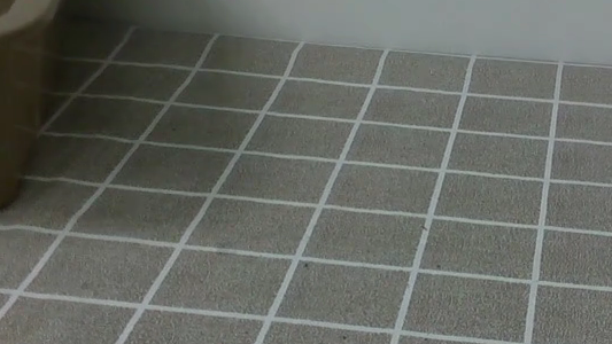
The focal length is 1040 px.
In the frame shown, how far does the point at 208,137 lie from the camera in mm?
509

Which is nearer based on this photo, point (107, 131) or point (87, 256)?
point (87, 256)

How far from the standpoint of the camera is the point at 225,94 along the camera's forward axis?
1.787 ft

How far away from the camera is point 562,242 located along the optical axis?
1.383ft

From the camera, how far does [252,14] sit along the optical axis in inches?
23.58

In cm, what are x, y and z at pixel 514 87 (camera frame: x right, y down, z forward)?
(10.9, -4.5, 54.4)

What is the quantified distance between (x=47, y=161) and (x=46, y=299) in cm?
10.3

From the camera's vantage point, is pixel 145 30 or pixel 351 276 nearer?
pixel 351 276

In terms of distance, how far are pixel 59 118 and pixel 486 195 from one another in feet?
0.692

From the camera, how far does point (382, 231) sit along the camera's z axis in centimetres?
43.5

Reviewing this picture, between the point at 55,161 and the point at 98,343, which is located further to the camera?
the point at 55,161

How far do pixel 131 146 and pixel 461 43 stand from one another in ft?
0.628

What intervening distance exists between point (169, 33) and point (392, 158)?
0.183 metres

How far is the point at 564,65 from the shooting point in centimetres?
56.4

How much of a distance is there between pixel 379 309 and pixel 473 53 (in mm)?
233

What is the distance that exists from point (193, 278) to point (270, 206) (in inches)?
2.25

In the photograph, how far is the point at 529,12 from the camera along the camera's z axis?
560mm

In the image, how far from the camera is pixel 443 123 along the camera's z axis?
1.685ft

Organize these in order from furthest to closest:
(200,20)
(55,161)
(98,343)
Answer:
(200,20) > (55,161) > (98,343)

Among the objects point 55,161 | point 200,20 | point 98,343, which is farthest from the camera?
point 200,20

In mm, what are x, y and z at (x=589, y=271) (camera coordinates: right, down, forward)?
(113, 39, 405)

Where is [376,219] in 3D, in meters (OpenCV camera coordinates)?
(0.029, 0.020, 0.443)

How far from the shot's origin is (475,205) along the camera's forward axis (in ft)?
1.471
